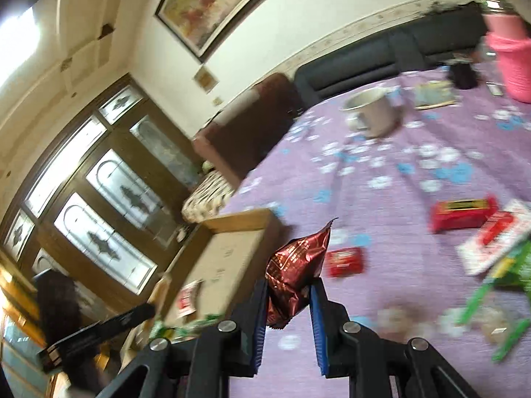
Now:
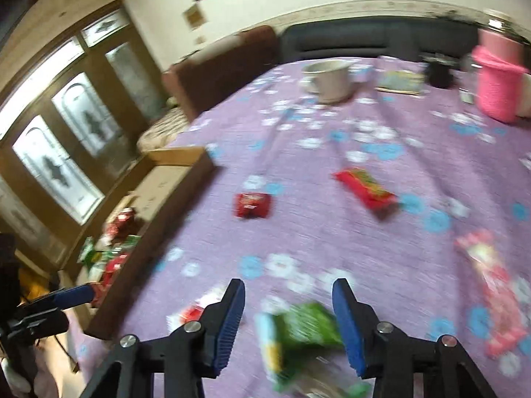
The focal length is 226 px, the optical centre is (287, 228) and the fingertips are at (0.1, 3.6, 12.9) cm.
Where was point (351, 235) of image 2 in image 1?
[455, 270]
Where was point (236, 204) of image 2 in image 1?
[326, 264]
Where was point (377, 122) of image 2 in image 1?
[436, 144]
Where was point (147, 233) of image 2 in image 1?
[231, 308]
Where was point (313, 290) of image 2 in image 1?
[434, 337]
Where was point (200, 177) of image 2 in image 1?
[272, 240]
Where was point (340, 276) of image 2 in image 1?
[457, 315]
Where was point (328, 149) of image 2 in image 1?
[400, 184]
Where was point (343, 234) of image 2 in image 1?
[447, 271]
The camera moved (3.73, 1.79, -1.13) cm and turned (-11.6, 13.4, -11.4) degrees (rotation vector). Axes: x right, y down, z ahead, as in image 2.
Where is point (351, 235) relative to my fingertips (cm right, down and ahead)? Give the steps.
Same point in image 1: (455, 270)
Lens distortion: too large to triangulate
Estimated depth: about 18.3 cm
Right of the camera = (x - centre x) * depth / focal length = (351 - 287) * 18.3 / 226 = 5.2 cm
Down from the camera = (y - centre y) * depth / focal length = (235 - 228) * 18.3 / 226 = 0.6 cm
Offset = (right, down, depth) - fingertips = (5.2, 0.6, 18.3) - (0.1, 3.6, 12.9) = (5.1, -3.0, 5.4) cm
Between the fingers? no
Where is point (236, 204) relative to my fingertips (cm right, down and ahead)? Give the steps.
Same point in image 1: (326, 264)
Lens distortion: small
With the camera's turn undone = (326, 264) rotated by (11.6, -13.4, 11.4) degrees = (270, 220)
Disparity in x = 270 - 236 = 34 px
Pixels from centre = 270 - 287 = -17 px
Depth = (focal length * move right - pixels from centre * move ahead) / disparity = (226 * 3.73 - (-17) * (-1.13)) / 34 = (842.98 - 19.21) / 34 = 823.77 / 34 = 24.2 cm
Right of the camera = (x - centre x) * depth / focal length = (236 - 287) * 24.2 / 226 = -5.5 cm
Down from the camera = (y - centre y) * depth / focal length = (204 - 228) * 24.2 / 226 = -2.6 cm
Offset = (right, down, depth) - fingertips = (-5.5, -2.6, 24.2) - (0.1, 3.6, 12.9) = (-5.6, -6.2, 11.3) cm
Between the fingers? no
